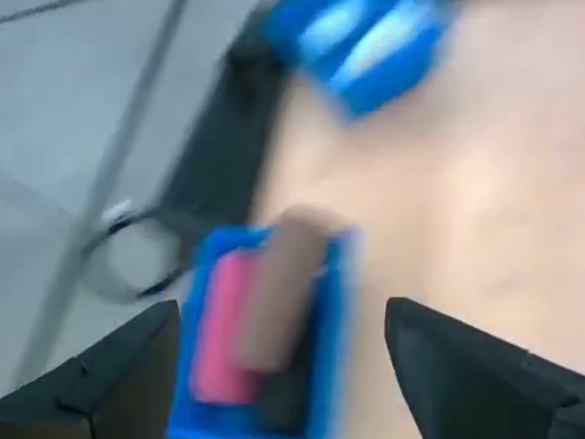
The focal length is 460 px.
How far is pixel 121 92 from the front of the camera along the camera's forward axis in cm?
211.6

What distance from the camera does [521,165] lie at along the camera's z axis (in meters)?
0.353

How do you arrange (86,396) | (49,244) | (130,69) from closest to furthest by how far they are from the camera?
(86,396), (49,244), (130,69)

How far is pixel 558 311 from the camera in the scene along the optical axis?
295 mm

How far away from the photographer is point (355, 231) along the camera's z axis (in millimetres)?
369

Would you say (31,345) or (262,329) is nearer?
(262,329)

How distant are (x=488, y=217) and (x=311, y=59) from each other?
0.209 metres

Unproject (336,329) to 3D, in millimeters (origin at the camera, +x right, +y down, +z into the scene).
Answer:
(27, 69, 285)

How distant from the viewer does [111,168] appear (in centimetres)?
186.7

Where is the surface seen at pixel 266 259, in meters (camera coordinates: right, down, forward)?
(-0.017, 0.026, 0.289)

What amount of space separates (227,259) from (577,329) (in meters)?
0.219

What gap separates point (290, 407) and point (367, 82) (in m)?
0.269

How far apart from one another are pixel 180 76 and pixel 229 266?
188.2cm

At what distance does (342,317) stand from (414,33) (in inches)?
9.43

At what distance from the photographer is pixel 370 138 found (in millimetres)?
409

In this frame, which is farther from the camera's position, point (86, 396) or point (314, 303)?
point (314, 303)

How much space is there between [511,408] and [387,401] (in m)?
0.250

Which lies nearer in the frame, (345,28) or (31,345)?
(345,28)

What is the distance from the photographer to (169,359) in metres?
0.091

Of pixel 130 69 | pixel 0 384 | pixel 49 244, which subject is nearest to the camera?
pixel 0 384

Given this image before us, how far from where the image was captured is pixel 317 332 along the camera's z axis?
0.302 m

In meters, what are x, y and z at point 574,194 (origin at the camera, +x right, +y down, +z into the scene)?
(0.189, -0.016, 0.330)

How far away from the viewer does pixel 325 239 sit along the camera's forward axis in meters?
0.286
